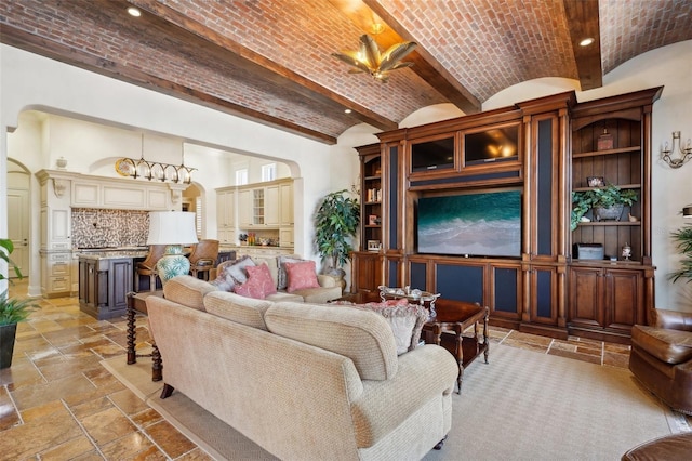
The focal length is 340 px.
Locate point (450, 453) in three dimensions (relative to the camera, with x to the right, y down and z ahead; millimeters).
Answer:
(592, 1267, 1934)

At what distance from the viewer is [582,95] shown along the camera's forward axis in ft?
14.8

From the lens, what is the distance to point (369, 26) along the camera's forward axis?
3.43 m

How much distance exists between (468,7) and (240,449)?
3910mm

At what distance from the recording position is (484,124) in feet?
15.4

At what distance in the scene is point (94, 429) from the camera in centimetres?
218

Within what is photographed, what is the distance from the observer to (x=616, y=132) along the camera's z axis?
4.27 m

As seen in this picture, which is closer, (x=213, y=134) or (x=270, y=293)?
(x=270, y=293)

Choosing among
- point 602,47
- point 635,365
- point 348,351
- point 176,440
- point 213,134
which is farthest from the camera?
point 213,134

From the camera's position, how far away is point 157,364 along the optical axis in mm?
2830

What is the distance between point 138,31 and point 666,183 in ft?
19.7

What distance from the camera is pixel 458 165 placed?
490 centimetres

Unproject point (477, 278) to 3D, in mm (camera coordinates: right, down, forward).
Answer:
(1820, 667, 4723)

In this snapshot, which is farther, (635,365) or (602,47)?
(602,47)

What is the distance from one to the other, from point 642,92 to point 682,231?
162 cm

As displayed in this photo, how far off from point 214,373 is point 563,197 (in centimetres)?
415

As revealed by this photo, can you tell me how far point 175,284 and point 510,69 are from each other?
4.67 meters

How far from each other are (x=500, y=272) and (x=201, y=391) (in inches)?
151

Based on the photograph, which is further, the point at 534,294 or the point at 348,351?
the point at 534,294

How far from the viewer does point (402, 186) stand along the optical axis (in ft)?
17.8

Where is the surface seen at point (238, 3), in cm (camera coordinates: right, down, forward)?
(-95, -200, 302)

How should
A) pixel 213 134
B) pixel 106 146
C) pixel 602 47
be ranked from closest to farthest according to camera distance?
pixel 602 47, pixel 213 134, pixel 106 146

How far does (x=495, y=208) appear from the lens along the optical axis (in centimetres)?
477
